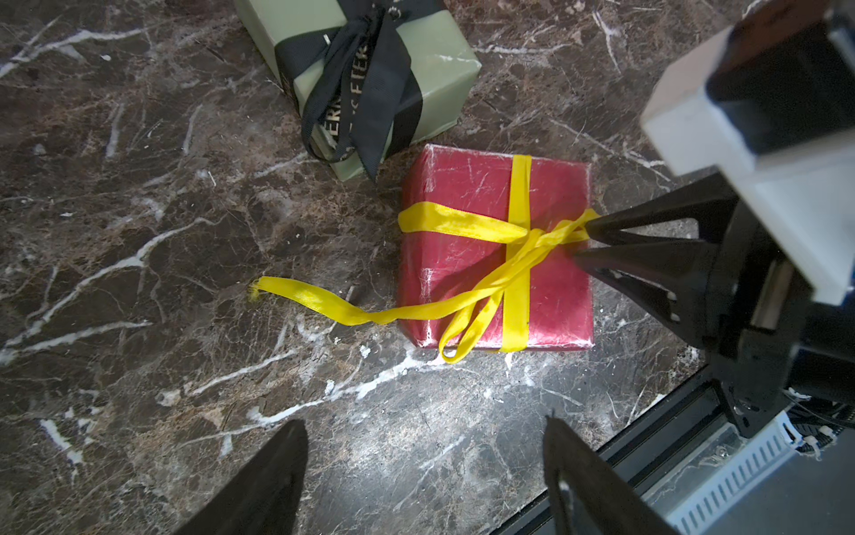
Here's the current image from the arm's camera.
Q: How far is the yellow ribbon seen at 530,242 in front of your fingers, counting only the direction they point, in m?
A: Approximately 0.124 metres.
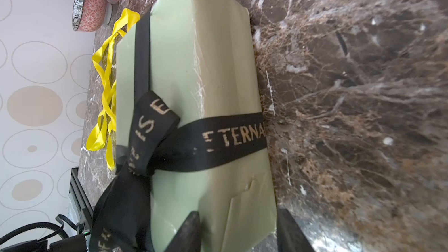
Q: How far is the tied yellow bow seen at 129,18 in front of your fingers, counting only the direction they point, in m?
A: Approximately 0.291 metres.
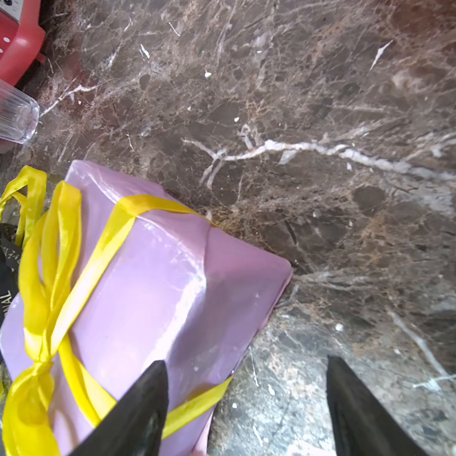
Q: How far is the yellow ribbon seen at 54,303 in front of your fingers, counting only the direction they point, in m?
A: Approximately 0.037 metres.
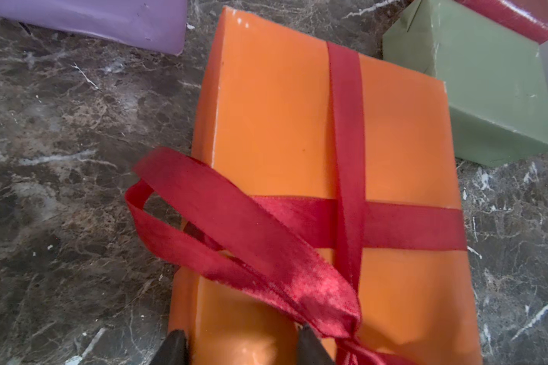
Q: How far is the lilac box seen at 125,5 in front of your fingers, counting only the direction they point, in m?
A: Approximately 0.158 metres.
